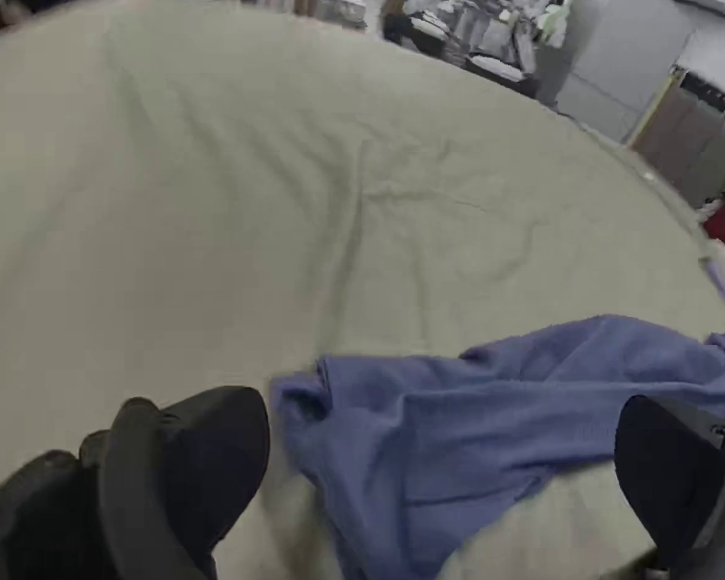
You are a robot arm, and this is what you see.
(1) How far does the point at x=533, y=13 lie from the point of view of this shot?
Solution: about 76.7 in
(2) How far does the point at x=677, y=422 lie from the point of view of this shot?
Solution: about 2.2 in
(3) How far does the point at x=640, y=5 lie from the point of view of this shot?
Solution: about 64.1 in
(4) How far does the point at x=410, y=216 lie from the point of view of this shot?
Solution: about 11.6 in
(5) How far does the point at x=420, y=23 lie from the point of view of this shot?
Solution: about 111.5 in
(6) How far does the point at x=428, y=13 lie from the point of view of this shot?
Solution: about 121.6 in
